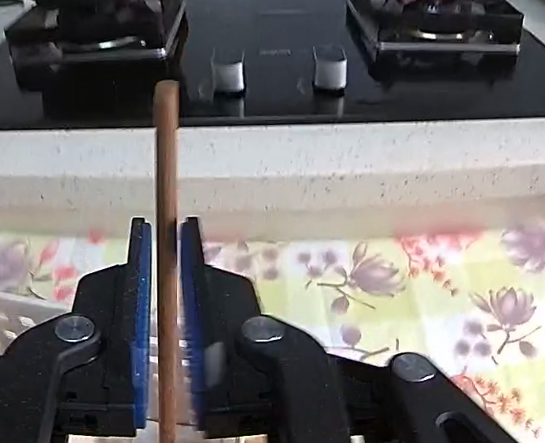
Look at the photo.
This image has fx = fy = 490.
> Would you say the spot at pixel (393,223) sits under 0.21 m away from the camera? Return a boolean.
False
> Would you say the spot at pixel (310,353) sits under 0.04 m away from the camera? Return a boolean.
False
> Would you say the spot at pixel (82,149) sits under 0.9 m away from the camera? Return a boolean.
True
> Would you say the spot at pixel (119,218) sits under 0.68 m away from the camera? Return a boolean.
True
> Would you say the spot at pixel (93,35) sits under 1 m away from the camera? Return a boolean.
True
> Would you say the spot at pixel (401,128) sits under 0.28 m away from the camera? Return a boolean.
False
